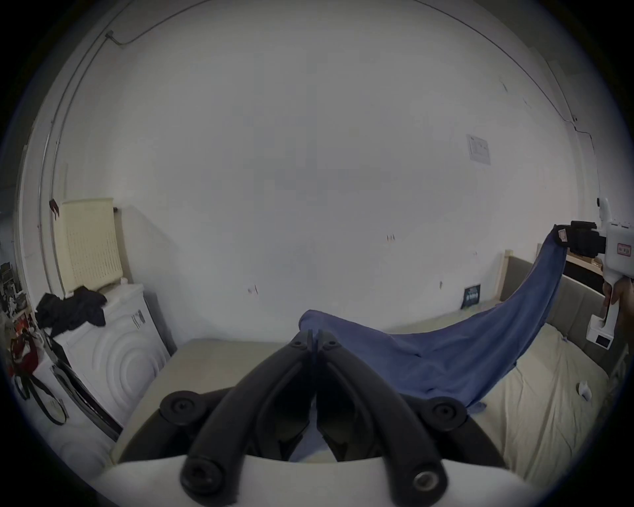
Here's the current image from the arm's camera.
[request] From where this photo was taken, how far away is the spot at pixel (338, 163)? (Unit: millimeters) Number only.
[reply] 715
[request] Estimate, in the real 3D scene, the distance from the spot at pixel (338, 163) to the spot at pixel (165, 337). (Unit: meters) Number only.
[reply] 1.338
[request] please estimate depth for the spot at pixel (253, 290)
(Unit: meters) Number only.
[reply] 0.813
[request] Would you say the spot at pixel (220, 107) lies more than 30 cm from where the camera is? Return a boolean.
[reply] true
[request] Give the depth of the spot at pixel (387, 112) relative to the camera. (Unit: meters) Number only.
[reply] 0.666
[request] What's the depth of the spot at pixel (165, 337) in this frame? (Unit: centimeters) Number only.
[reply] 81.1
